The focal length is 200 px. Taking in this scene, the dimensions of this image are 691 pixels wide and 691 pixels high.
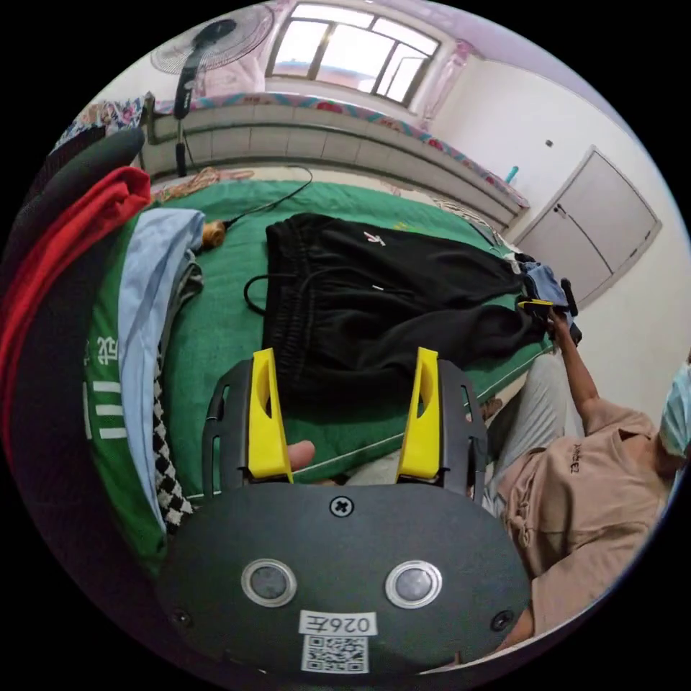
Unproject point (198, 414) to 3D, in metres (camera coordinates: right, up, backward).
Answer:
(-0.206, -0.085, -0.224)

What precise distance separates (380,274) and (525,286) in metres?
0.89

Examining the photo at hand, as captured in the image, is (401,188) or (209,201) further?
(401,188)

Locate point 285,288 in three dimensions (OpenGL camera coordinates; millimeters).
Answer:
(-108, 111, -327)

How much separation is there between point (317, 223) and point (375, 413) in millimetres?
433

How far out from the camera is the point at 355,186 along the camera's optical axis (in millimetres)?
640

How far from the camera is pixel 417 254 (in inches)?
20.81

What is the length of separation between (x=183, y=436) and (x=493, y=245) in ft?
4.73

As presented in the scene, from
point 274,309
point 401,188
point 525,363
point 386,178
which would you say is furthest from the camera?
point 386,178

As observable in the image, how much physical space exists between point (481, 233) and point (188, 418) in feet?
4.59

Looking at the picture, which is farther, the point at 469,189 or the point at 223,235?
the point at 469,189

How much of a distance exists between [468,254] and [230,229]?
78.4 cm

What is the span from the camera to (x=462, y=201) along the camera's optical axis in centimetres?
158.8

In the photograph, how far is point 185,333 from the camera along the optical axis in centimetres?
26.2

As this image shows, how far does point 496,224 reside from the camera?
198.5 centimetres

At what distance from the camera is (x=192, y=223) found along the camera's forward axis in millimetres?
161

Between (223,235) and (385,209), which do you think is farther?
(385,209)

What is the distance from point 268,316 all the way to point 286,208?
39.6 centimetres

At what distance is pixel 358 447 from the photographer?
10.69 inches

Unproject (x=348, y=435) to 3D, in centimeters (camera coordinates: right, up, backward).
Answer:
(0.0, -11.9, -27.6)

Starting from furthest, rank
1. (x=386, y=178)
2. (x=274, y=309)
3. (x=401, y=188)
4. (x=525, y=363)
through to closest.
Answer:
(x=386, y=178)
(x=401, y=188)
(x=525, y=363)
(x=274, y=309)

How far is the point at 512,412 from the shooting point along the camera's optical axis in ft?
1.60

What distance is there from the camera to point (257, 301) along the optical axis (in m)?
0.32
